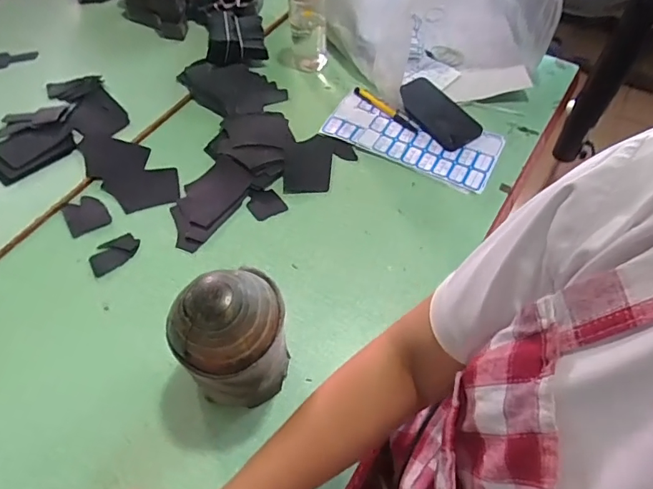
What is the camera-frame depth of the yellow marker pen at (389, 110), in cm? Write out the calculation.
Edges: (355, 88), (417, 131)
Actual size across the line of sight: about 12.3 cm
Size in the image = sqrt((417 - 355)^2 + (131 - 88)^2) = 75 px
Focal length: about 490 px
Depth = focal length * actual size / size in the image = 490 * 12.3 / 75 = 80.4 cm
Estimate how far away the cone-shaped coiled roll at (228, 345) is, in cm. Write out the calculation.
Edges: (228, 269), (228, 406)
Actual size across the line of sight: about 13.7 cm
Size in the image = 406 - 269 = 137 px
Depth = focal length * actual size / size in the image = 490 * 13.7 / 137 = 49.0 cm
